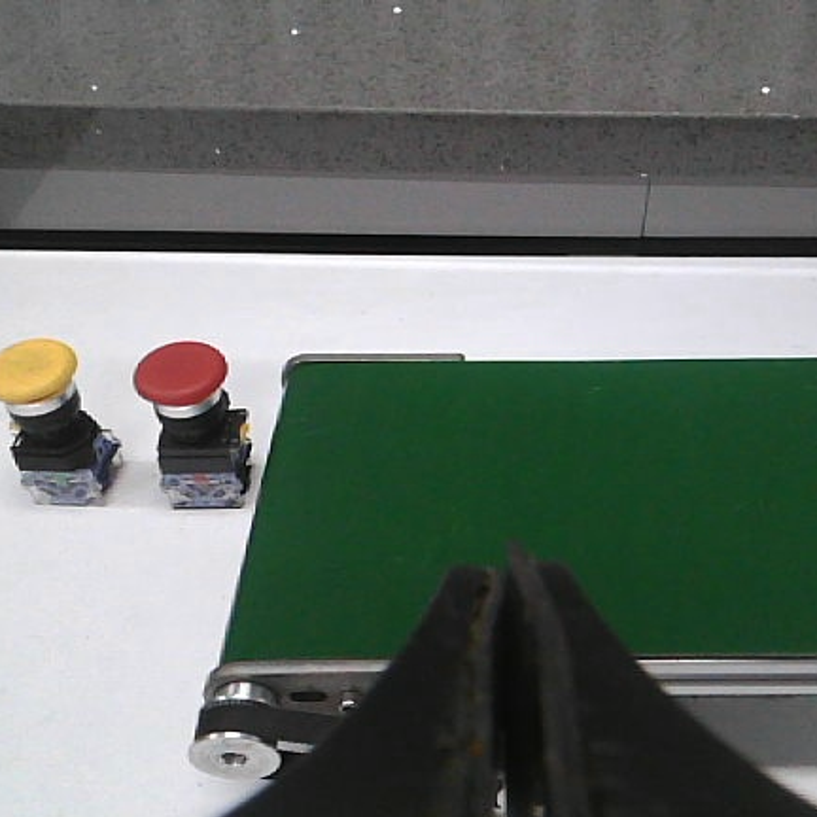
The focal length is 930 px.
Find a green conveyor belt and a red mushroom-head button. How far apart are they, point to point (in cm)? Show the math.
Green conveyor belt: at (738, 505), depth: about 34.7 cm
Red mushroom-head button: at (180, 373), depth: about 39.4 cm
Gap in the image plane: about 23.0 cm
Depth gap = 39.4 - 34.7 = 4.7 cm
Distance = sqrt(gap in the image plane^2 + depth gap^2) = sqrt(23.0^2 + 4.7^2) = 23.5 cm
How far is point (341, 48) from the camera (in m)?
0.59
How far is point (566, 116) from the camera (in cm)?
52.7
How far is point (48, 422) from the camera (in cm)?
40.2
